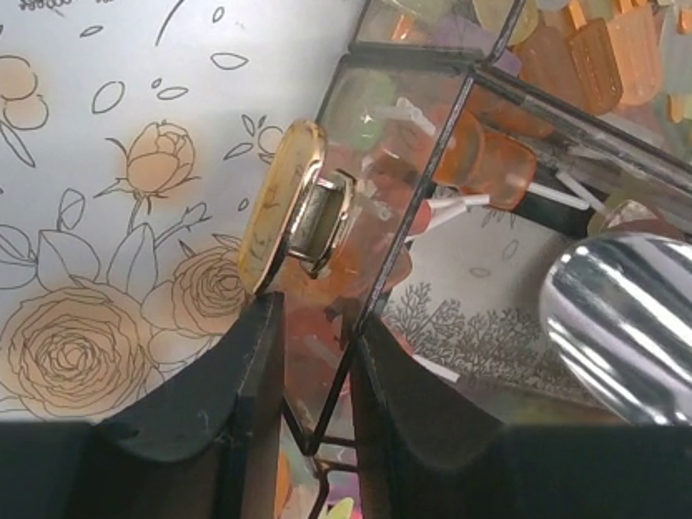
[request] camera to the spot at pixel column 554, row 9 distance pls
I need it in centimeters.
[reply] 17.2 centimetres
[request] Of the spot at pixel column 60, row 383 and the spot at pixel column 524, row 328, which has the smaller depth?
[reply] The spot at pixel column 60, row 383
[request] Judge whether the spot at pixel column 305, row 298 lies more than 22 centimetres away from the camera.
[reply] No
[request] Find the depth of the spot at pixel column 45, row 14. I need it in centimeters.
[reply] 14.2 centimetres
[request] Range to the spot at pixel column 514, row 271, in centimeters?
[reply] 21.5 centimetres
[request] How far from the camera would you say the spot at pixel column 351, row 47 is, in centimeters?
[reply] 16.6 centimetres
[request] Find the distance between the spot at pixel column 60, row 383 and the spot at pixel column 524, row 328. I need it in centimeters.
[reply] 14.5 centimetres
[request] distance the spot at pixel column 305, row 298 and the spot at pixel column 351, row 47
I need it in centimeters.
[reply] 6.7 centimetres
